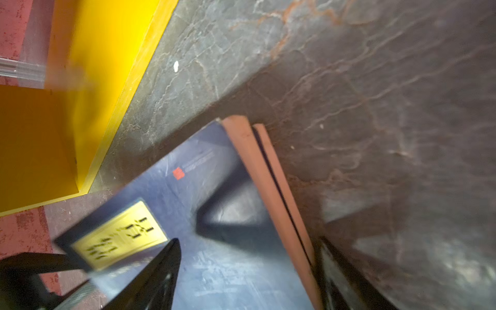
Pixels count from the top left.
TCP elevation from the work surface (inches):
0.9
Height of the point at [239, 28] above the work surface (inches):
0.0
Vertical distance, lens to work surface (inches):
3.8
